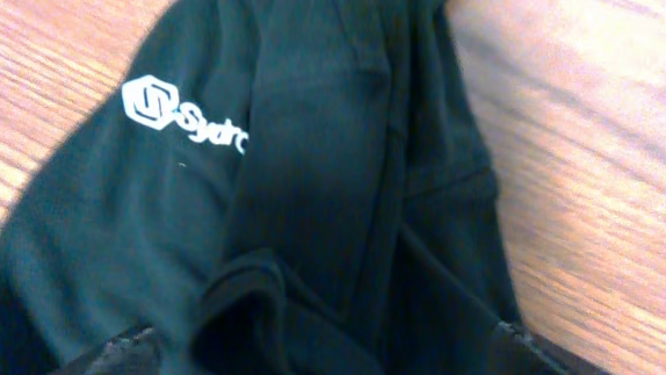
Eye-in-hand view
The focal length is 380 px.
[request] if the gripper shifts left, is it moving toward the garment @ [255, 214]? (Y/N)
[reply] Y
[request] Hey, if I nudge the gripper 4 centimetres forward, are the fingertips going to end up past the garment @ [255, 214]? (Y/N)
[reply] N
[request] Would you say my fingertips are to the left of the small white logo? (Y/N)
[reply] N
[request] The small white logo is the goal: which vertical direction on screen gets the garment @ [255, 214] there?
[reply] up
